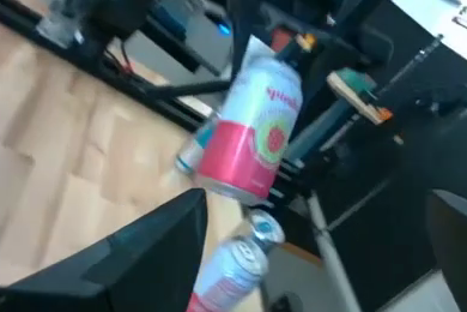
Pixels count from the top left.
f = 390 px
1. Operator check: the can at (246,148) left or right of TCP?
Pretty sure it's left.
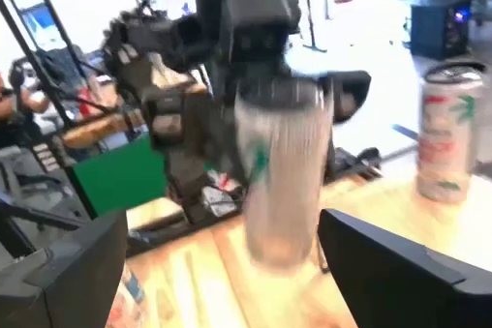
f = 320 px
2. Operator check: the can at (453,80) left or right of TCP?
Pretty sure it's right.
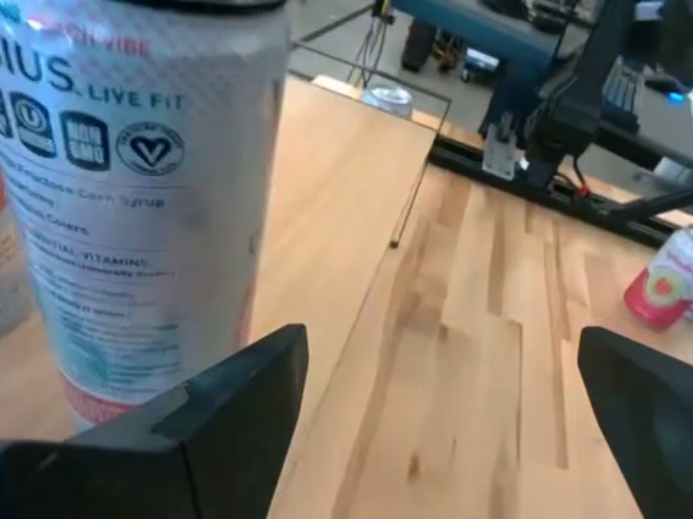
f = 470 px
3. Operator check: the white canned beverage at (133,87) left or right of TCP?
Pretty sure it's left.
